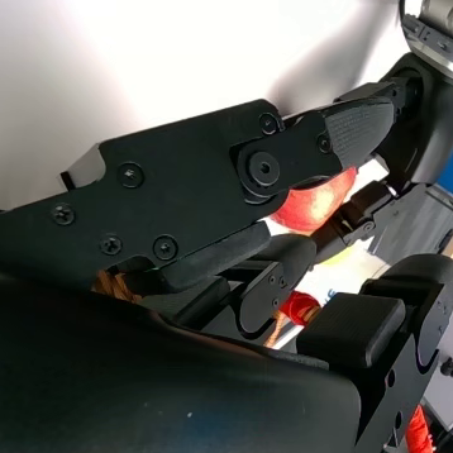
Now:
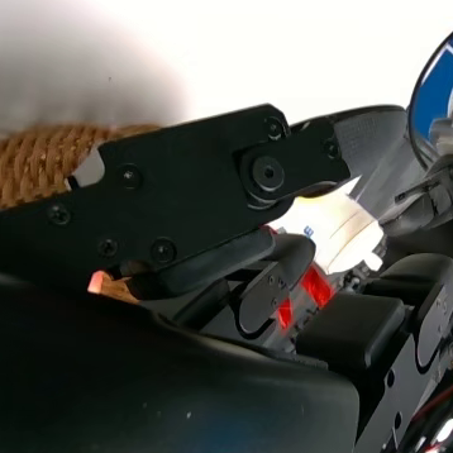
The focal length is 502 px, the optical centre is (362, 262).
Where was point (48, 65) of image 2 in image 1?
[51, 164]
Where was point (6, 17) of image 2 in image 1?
[3, 122]
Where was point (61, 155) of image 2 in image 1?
hidden
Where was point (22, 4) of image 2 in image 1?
[18, 107]
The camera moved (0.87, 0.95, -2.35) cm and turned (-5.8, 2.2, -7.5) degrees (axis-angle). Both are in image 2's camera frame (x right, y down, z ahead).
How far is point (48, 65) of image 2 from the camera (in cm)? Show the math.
In image 1: (51, 164)
Lens distortion: too large to triangulate
Depth ≈ 23.0 cm
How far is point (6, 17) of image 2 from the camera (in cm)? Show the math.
In image 1: (3, 122)
Lens distortion: too large to triangulate
Depth ≈ 19.9 cm
